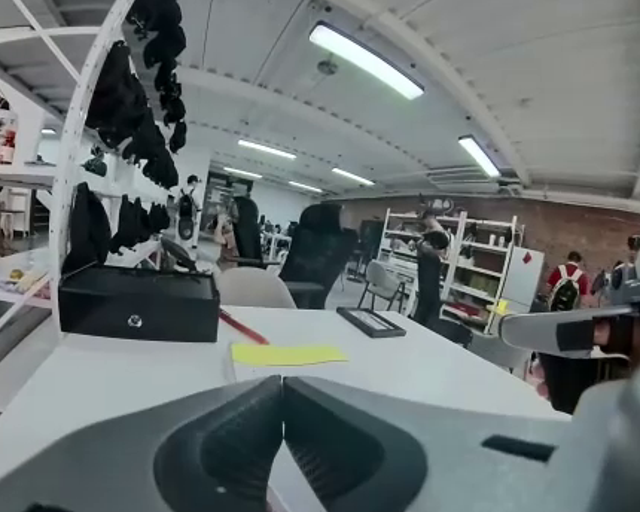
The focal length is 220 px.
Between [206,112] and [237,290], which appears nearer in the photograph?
[237,290]

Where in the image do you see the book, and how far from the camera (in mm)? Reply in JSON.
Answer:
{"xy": [290, 354], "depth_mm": 308}

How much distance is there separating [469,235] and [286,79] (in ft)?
13.29

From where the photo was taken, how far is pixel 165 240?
1757mm

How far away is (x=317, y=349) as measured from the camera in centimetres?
35.5

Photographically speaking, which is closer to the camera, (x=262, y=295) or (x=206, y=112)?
(x=262, y=295)

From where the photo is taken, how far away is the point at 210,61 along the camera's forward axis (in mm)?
2038

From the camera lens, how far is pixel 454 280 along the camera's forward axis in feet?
13.41

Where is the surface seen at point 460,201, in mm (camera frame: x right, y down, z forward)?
(2964, -1135, 4432)

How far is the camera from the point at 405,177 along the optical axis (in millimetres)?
4887

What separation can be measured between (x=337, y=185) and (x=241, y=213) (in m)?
4.35

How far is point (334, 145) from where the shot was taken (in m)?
4.26

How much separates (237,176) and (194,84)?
2.46m

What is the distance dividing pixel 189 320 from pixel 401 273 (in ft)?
9.64

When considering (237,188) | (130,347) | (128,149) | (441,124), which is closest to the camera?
(130,347)

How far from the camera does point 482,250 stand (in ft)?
12.66

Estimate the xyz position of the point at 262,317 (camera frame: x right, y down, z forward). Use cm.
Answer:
(-11.6, 12.8, 44.2)

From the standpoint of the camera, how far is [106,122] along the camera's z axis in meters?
0.39
